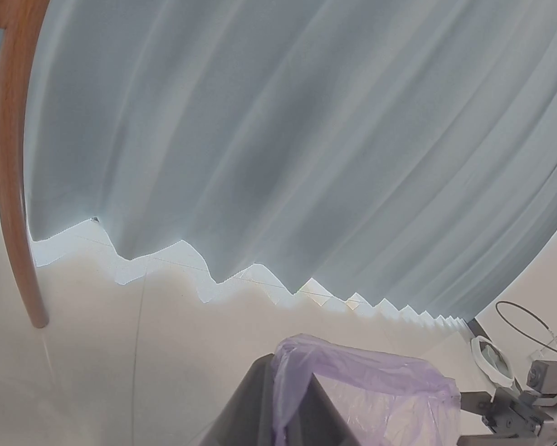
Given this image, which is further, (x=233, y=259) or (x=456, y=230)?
(x=456, y=230)

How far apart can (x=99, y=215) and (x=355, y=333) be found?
753 mm

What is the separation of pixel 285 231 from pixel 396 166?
0.283m

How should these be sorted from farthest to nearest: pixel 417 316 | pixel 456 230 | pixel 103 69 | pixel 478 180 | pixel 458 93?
1. pixel 417 316
2. pixel 456 230
3. pixel 478 180
4. pixel 458 93
5. pixel 103 69

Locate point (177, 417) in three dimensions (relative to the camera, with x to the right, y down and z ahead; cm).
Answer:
(-14.9, 28.5, 26.3)

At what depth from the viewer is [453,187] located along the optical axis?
0.529m

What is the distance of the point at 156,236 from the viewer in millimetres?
410

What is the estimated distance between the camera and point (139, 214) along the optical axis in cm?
34.5

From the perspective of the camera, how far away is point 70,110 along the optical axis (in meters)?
0.228

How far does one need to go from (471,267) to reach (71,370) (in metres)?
1.298

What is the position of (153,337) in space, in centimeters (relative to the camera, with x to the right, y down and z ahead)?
(-21.1, 19.2, 34.2)

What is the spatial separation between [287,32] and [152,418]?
594 mm

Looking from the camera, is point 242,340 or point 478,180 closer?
point 242,340

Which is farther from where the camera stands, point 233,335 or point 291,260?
point 291,260

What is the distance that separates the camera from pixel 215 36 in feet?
0.773

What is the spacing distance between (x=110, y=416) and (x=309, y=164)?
46.5 cm

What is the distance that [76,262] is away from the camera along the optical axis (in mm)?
345

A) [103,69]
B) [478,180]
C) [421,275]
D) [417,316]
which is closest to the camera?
[103,69]

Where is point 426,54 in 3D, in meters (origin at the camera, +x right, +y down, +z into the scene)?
(0.291, -0.336, 0.363)

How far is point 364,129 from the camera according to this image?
447mm

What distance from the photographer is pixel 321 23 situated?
30.2 centimetres

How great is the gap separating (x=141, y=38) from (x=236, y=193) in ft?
0.957

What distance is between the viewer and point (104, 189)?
0.368 metres
